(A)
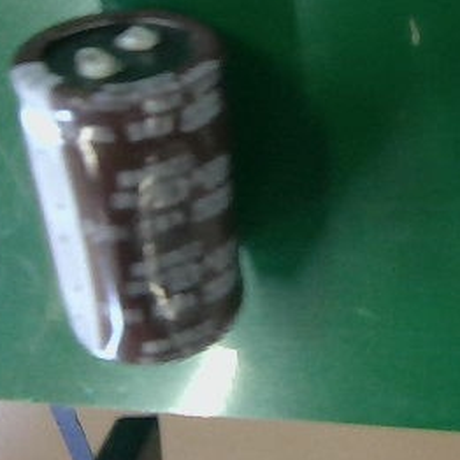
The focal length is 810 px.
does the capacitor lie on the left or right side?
left

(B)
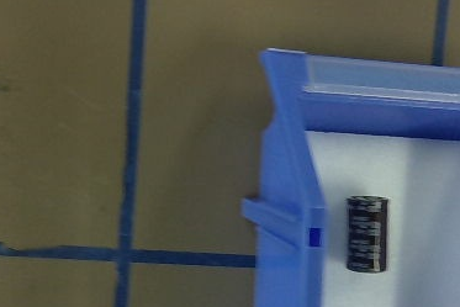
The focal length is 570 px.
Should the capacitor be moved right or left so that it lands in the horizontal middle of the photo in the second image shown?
left

